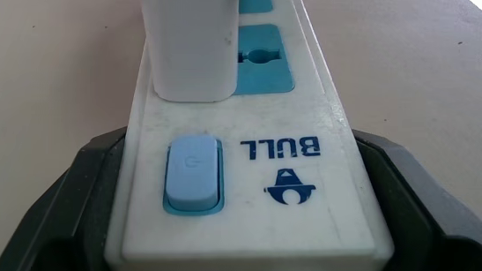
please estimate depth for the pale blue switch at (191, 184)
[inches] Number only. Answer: 2.9
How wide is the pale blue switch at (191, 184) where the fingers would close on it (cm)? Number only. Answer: 1.1
